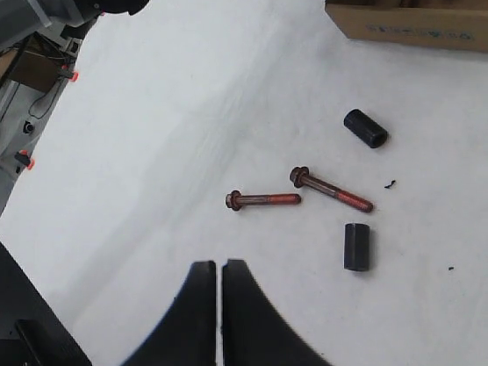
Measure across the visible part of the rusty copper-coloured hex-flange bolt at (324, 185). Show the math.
True span ~ 7.1 cm
Opposite edges: (290, 173), (371, 202)
Span in the image = sqrt((371 - 290)**2 + (202 - 173)**2) = 86 px
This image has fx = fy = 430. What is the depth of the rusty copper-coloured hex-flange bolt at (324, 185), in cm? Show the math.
Distance = focal length * true span / span in the image = 430 * 7.1 / 86 = 35.5 cm
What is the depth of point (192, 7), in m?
0.57
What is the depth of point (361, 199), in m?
0.34
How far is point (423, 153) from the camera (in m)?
0.33
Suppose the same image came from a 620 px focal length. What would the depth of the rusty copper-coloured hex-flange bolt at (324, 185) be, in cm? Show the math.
Distance = focal length * true span / span in the image = 620 * 7.1 / 86 = 51.2 cm
